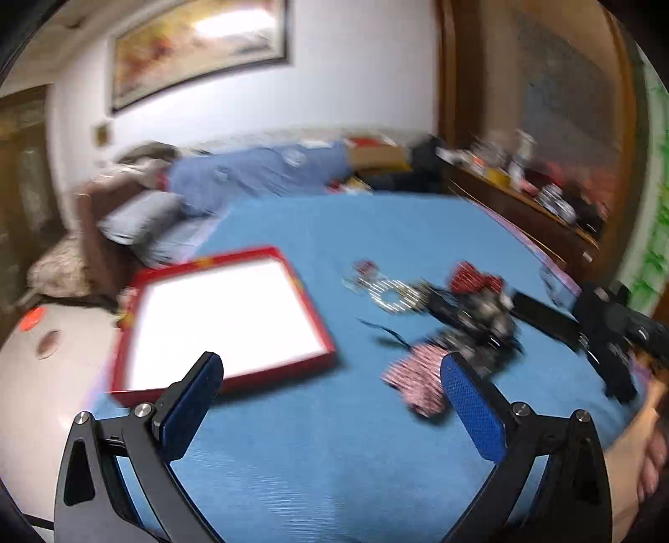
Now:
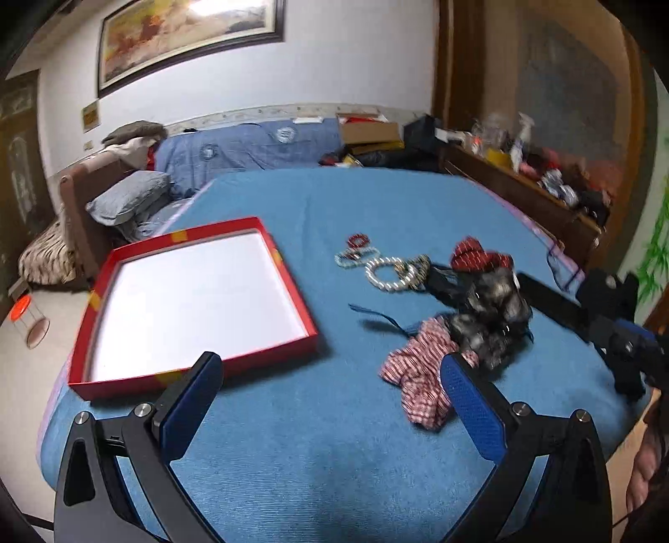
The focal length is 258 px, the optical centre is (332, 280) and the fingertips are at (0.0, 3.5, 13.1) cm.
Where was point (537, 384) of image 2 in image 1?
[529, 392]
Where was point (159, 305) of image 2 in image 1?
[190, 325]
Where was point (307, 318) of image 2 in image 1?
[325, 336]
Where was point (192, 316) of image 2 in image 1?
[220, 334]
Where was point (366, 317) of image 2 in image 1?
[376, 333]
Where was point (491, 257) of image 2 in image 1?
[483, 280]
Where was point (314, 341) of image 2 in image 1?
[331, 356]
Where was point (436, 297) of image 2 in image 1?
[436, 317]
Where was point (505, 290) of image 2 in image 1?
[491, 310]
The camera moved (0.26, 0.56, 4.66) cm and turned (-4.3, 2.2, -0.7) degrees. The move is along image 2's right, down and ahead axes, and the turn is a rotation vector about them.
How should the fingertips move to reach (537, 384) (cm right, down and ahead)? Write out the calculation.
In image 1: (529, 392)
Lens distortion: too large to triangulate
Estimated depth ≈ 19.0 cm
Right of the camera ≈ 21.6 cm
Down from the camera ≈ 11.1 cm
Offset = (right, down, depth) − fingertips = (21.6, 11.1, 19.0) − (0.0, 3.5, 13.1) = (21.6, 7.6, 5.9) cm
If I closed now, would that point be between the fingertips? no
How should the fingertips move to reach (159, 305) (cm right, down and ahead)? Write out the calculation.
In image 1: (190, 325)
Lens distortion: too large to triangulate
Estimated depth ≈ 25.7 cm
Right of the camera ≈ -20.6 cm
Down from the camera ≈ 3.1 cm
Offset = (right, down, depth) − fingertips = (-20.6, 3.1, 25.7) − (0.0, 3.5, 13.1) = (-20.6, -0.4, 12.6) cm
If I closed now, would that point be between the fingertips? no
